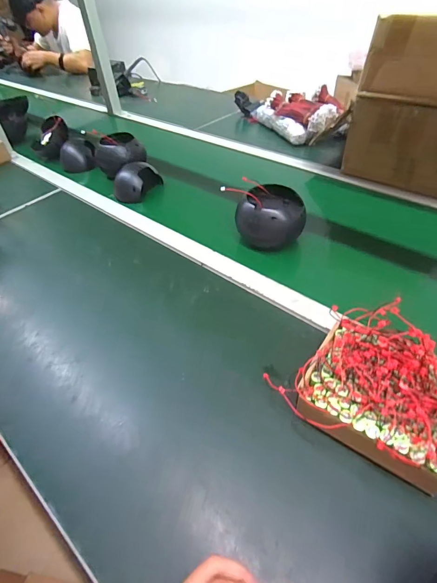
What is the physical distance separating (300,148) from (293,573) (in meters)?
0.99

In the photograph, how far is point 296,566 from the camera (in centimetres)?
31.6

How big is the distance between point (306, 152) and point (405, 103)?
338mm

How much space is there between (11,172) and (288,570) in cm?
118.2

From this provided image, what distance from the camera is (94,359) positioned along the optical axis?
1.629 ft

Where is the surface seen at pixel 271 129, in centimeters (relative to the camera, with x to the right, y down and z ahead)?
(17.1, -52.0, 108.4)

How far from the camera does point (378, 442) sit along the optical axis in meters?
0.34

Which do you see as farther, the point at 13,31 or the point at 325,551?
the point at 13,31

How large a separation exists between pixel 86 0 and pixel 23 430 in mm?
1297

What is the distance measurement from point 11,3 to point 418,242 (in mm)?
2293

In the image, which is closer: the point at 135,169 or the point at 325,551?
the point at 325,551

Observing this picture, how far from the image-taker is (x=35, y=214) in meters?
0.84

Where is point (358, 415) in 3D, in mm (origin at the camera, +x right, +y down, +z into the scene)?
(151, 133, 364)

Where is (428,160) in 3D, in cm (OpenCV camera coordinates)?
(45.0, -28.1, 72.4)

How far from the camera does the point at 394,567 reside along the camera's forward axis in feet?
1.02

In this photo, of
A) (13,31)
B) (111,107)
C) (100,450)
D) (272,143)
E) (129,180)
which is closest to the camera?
(100,450)

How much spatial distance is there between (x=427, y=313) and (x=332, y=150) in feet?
1.77

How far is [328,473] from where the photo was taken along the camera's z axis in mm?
372

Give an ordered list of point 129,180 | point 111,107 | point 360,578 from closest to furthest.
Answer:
1. point 360,578
2. point 129,180
3. point 111,107

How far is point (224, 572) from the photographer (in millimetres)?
272

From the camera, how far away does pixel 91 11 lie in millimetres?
1105

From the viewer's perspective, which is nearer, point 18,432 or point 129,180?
point 18,432

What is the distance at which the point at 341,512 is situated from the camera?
0.35 meters
